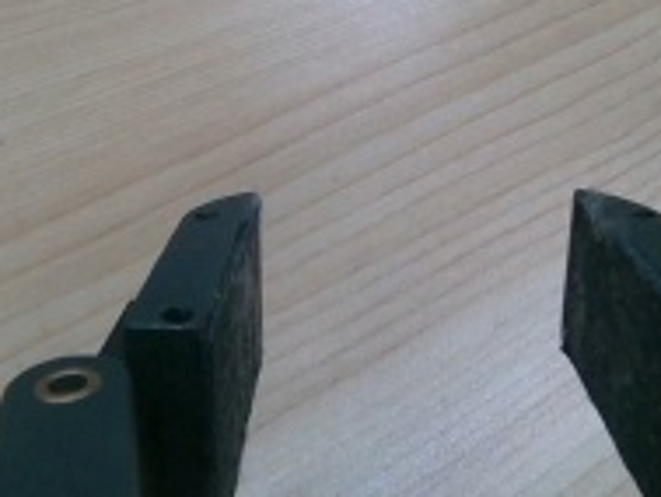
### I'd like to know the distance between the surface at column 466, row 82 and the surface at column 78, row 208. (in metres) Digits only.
0.112

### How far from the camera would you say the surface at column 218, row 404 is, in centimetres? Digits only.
8.2

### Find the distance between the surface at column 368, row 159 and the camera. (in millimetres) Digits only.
200

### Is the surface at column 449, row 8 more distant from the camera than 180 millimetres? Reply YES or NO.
YES

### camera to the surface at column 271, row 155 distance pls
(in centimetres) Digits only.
20.0

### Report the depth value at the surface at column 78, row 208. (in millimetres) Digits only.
191

